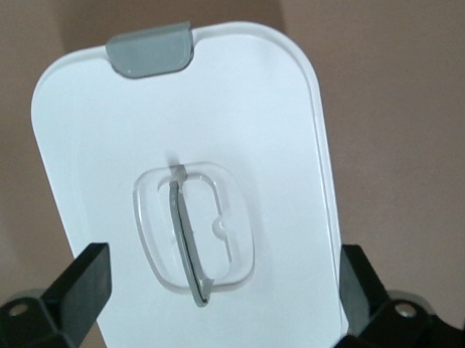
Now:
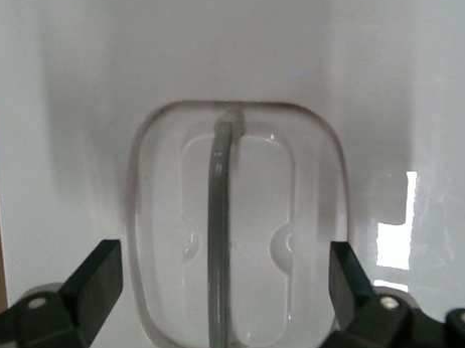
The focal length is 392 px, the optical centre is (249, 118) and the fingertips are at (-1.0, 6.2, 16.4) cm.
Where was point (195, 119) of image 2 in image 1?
[162, 175]
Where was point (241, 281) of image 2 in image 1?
[201, 248]
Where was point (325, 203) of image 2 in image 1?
[235, 203]
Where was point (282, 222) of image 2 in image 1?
[215, 216]
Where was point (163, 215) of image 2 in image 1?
[156, 223]
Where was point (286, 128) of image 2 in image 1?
[207, 171]
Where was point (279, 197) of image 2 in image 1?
[211, 205]
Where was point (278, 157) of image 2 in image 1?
[205, 186]
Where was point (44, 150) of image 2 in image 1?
[85, 204]
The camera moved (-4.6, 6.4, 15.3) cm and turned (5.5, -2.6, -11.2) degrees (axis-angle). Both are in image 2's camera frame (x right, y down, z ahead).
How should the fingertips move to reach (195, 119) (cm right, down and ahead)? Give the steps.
Same point in image 1: (162, 175)
Lens distortion: small
Without the rotation = (162, 175) rotated by (-5.5, 2.6, 11.2) degrees = (166, 197)
Parallax in y = 197 − 119 = 78 px
Pixels from centre = 197 − 118 = 79 px
Depth = (focal length × move down − pixels from centre × move ahead) / parallax = (392 × 6.4 − 79 × 15.3) / 78 = (2508.8 − 1208.7) / 78 = 1300.1 / 78 = 16.7 cm
Right of the camera = (x − centre x) × depth / focal length = (195 − 249) × 16.7 / 392 = -2.3 cm
Down from the camera = (y − centre y) × depth / focal length = (119 − 118) × 16.7 / 392 = 0.0 cm
Offset = (right, down, depth) − fingertips = (-2.3, 0.0, 16.7) − (-1.0, 6.2, 16.4) = (-1.3, -6.2, 0.3) cm
If I closed now, would that point be between the fingertips? no
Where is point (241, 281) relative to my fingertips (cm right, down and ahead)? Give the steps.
Same point in image 1: (201, 248)
Lens distortion: small
Without the rotation = (201, 248) rotated by (-5.5, 2.6, 11.2) degrees = (189, 279)
Parallax in x = 189 − 241 = -52 px
Pixels from centre = 189 − 249 = -60 px
Depth = (focal length × move right − pixels from centre × move ahead) / parallax = (392 × (-4.6) − (-60) × 15.3) / (-52) = (-1803.2 − (-918)) / (-52) = -885.2 / (-52) = 17.0 cm
Right of the camera = (x − centre x) × depth / focal length = (241 − 249) × 17.0 / 392 = -0.3 cm
Down from the camera = (y − centre y) × depth / focal length = (281 − 118) × 17.0 / 392 = 7.1 cm
Offset = (right, down, depth) − fingertips = (-0.3, 7.1, 17.0) − (-1.0, 6.2, 16.4) = (0.7, 0.9, 0.6) cm
If I closed now, would that point be between the fingertips? maybe
